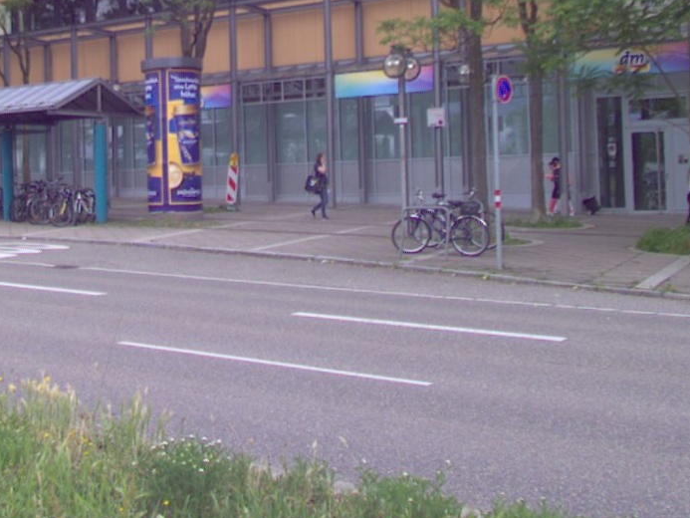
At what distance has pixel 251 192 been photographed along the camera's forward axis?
34.1 metres

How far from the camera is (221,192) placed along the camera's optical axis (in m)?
34.6

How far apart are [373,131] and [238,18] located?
20.2 feet

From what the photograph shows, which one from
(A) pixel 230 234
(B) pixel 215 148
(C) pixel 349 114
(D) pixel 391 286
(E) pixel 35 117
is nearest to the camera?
(D) pixel 391 286

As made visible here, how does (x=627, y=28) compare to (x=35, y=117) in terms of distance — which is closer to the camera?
(x=627, y=28)

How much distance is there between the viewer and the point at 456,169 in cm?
3093

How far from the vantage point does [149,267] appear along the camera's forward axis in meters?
17.8

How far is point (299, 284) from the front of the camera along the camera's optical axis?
1550cm

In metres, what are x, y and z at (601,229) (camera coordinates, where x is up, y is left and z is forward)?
(0.73, -5.77, 24.22)

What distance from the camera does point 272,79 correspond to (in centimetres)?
3043

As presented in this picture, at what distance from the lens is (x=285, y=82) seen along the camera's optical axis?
30.3 metres

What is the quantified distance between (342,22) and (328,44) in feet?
9.17

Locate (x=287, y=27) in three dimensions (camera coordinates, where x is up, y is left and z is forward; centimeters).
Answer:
(752, 189, 3286)

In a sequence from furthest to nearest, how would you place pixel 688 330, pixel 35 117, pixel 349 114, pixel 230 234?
pixel 349 114 > pixel 35 117 > pixel 230 234 > pixel 688 330

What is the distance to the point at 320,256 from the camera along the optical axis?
18508mm

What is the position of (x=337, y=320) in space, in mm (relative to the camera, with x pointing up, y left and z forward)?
(-643, 111, 11230)

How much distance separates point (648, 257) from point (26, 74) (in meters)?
21.0

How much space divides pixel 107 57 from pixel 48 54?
282 centimetres

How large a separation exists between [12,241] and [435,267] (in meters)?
10.8

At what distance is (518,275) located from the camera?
15.5 m

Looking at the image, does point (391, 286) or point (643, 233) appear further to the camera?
point (643, 233)

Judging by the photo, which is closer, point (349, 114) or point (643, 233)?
point (643, 233)

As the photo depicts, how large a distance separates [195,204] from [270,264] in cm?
754
